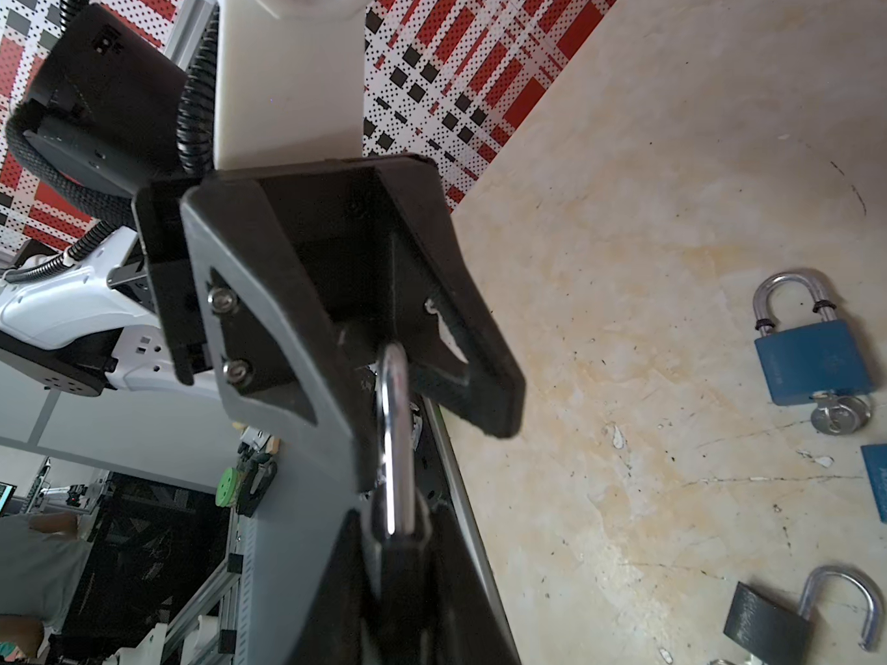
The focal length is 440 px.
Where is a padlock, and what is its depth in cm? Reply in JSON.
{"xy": [813, 364], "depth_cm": 25.2}
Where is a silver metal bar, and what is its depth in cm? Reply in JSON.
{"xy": [392, 437], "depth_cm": 7.7}
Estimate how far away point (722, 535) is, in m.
0.268
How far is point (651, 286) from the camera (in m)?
0.369
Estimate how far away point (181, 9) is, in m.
0.530
